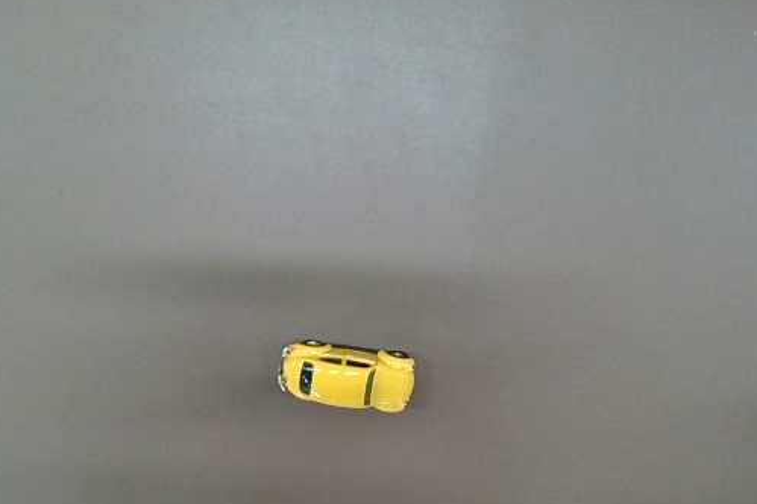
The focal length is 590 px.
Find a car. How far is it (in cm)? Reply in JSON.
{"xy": [346, 378], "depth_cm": 45.3}
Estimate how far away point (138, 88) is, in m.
0.436
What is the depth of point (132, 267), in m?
0.468
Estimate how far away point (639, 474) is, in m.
0.510
